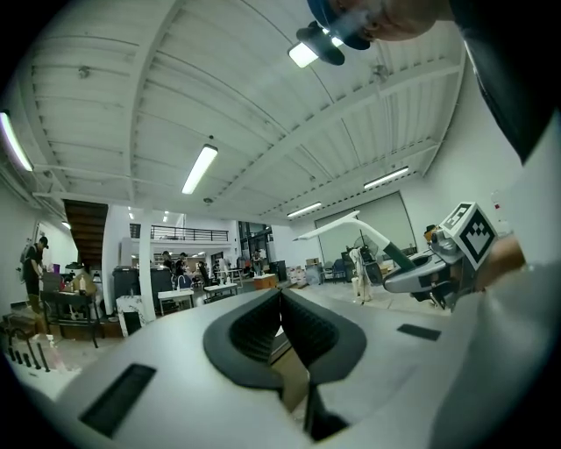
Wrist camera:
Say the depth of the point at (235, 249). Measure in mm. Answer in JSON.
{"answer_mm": 5181}
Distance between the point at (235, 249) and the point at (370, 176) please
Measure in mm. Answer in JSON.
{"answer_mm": 5343}
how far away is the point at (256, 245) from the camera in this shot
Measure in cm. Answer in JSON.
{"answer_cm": 529}
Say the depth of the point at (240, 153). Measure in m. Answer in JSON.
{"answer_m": 1.91}
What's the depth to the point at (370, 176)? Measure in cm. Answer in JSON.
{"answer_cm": 320}
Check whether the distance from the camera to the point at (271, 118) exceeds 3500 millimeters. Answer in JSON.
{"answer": false}
